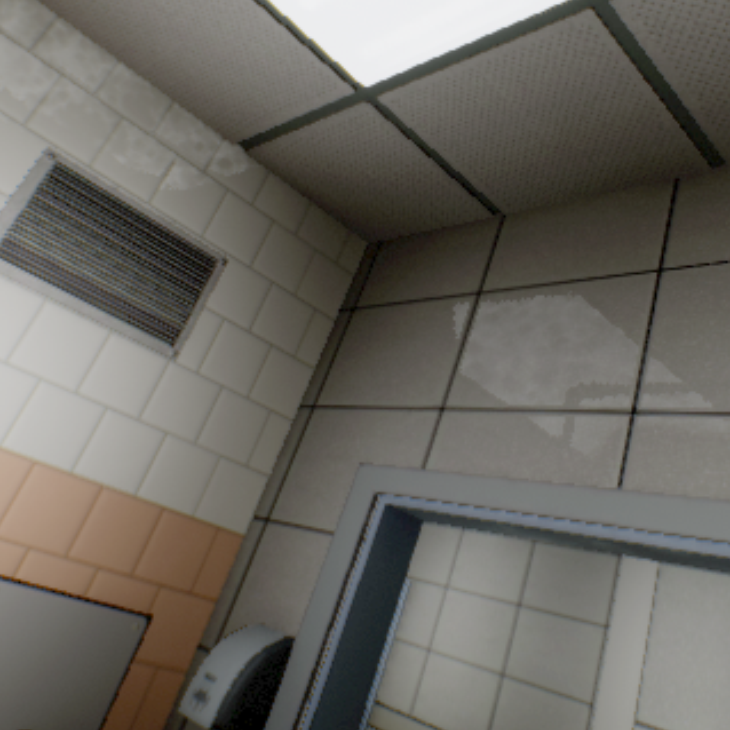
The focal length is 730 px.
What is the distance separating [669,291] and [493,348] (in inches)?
28.1

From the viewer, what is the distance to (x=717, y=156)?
85.9 inches

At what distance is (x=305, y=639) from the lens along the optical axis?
274 cm

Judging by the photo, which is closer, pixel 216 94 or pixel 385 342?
pixel 216 94

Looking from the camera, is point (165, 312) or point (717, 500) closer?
point (717, 500)

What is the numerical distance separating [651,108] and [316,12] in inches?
43.8

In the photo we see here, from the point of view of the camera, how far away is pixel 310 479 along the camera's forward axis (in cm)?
317

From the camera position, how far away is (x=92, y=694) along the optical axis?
2.98 m

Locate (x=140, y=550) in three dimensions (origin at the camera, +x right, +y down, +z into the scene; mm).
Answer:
(-792, 649, 3077)

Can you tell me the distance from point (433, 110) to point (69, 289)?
4.81ft

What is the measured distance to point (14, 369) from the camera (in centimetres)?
280

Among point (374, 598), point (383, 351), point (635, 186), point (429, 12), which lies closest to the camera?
point (429, 12)

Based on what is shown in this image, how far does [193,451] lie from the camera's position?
10.5 feet

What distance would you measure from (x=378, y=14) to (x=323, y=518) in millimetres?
1846

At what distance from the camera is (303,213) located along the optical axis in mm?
3489

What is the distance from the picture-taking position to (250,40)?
253cm

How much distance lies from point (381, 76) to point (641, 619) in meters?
4.29

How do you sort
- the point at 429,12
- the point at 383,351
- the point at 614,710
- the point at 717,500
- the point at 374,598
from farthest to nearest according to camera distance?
the point at 614,710, the point at 383,351, the point at 374,598, the point at 429,12, the point at 717,500

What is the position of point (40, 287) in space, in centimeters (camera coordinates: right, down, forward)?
(-112, -30, 282)

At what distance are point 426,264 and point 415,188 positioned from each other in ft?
1.18

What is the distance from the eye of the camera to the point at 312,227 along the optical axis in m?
3.52

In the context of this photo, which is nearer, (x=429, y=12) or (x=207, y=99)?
(x=429, y=12)

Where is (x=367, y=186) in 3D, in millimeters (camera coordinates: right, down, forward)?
(16, -792, 3187)
